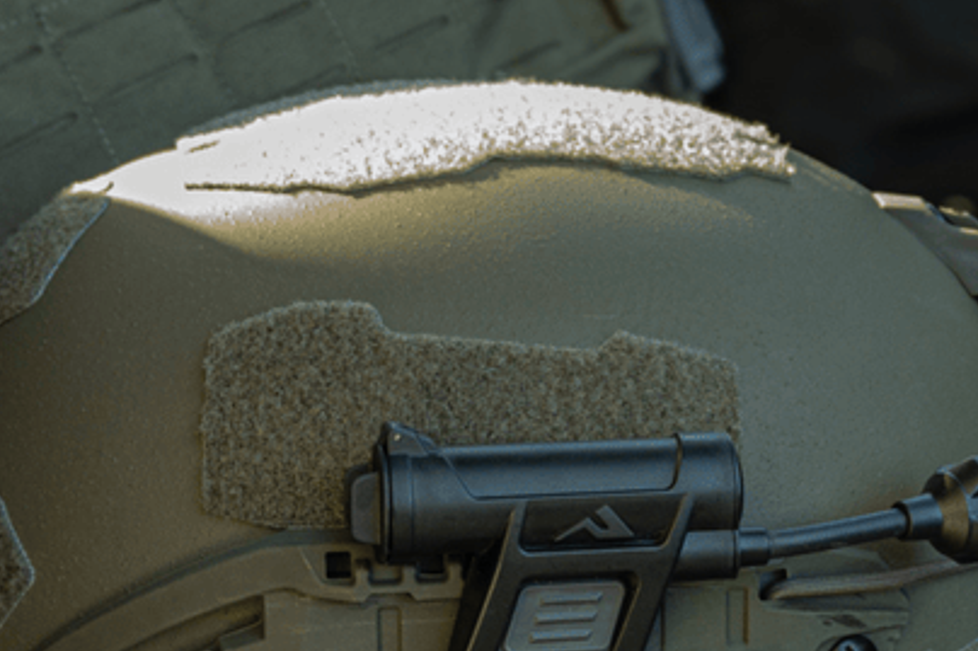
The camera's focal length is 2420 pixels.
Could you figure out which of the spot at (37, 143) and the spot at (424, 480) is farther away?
the spot at (37, 143)
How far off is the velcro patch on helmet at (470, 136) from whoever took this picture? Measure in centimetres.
53.5 cm
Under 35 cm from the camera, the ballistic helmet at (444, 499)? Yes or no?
no
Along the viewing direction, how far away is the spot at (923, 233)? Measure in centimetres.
57.5 cm
